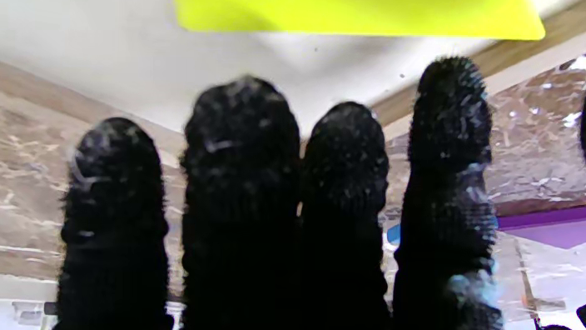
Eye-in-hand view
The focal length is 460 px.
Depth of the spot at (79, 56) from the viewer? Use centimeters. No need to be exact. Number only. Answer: 14
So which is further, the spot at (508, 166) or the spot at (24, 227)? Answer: spot at (24, 227)
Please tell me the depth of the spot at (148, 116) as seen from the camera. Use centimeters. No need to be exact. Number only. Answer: 17
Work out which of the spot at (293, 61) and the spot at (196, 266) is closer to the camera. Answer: spot at (196, 266)
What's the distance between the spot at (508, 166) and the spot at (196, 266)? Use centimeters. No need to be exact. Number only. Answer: 17
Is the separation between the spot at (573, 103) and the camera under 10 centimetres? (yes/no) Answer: no
